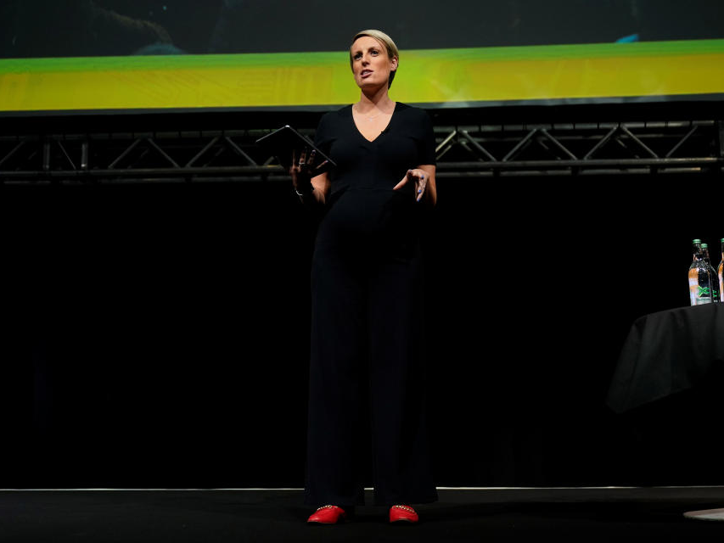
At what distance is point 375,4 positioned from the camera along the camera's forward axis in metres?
4.07

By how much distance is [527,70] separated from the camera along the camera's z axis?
4.05 meters

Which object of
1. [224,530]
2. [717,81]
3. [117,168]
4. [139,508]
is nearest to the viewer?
[224,530]

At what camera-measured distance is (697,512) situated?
2326 millimetres

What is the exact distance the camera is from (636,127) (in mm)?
4561

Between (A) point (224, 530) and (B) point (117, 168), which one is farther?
(B) point (117, 168)

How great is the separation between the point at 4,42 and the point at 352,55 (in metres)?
2.74

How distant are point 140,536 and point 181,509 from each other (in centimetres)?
79

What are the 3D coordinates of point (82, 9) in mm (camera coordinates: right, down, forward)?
(-1463, -1372, 4117)

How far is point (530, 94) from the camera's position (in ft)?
13.2

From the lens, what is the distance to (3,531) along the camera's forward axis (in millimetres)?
2002

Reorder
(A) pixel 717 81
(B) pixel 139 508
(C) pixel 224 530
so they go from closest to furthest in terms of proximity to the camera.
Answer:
(C) pixel 224 530 → (B) pixel 139 508 → (A) pixel 717 81

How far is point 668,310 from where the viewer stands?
221cm

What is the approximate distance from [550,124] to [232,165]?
1.98 meters

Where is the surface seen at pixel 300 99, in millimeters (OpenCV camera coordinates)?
(-317, -892, 4094)

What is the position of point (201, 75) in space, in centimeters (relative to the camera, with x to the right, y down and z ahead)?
(-84, -103, 412)

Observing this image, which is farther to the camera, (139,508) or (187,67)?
(187,67)

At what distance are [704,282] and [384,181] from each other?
1.63 meters

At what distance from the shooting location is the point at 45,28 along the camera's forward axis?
4.11 m

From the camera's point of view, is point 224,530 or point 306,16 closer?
point 224,530

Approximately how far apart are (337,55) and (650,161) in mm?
1840

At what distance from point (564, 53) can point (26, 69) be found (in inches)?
110

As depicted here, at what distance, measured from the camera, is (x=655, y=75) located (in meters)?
3.99
